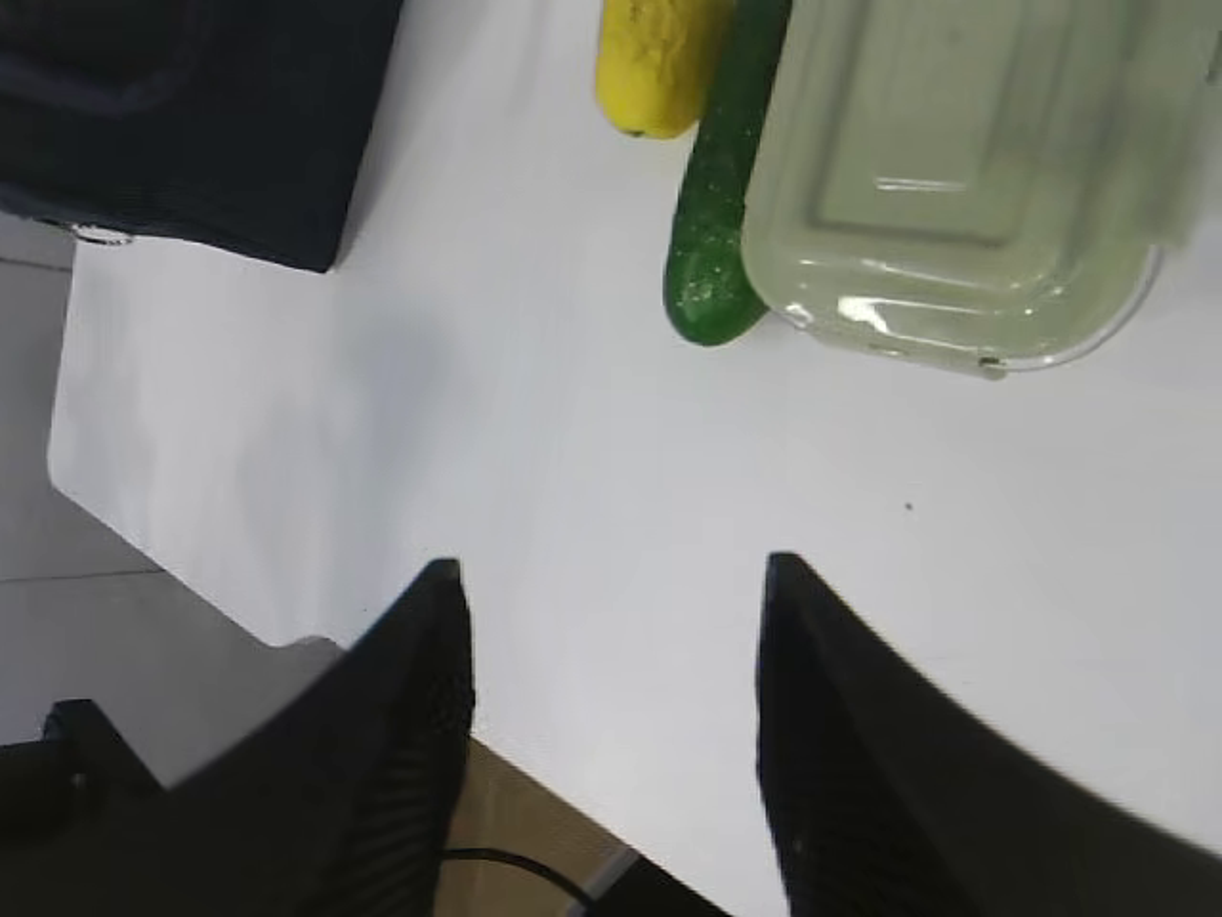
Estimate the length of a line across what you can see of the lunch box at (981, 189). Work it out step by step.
Physical size ≈ 10.3 cm
Endpoints: (747, 189), (1186, 189)
Size in the image = 1186 - 747 = 439 px
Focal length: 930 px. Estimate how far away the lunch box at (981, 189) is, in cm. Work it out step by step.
Depth = focal length × physical size / size in the image = 930 × 10.3 / 439 = 21.8 cm
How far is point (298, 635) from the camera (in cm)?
50.7
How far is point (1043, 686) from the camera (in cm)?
25.4
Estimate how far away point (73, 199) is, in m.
0.40
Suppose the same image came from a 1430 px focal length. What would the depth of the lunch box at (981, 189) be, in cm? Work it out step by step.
Depth = focal length × physical size / size in the image = 1430 × 10.3 / 439 = 33.6 cm
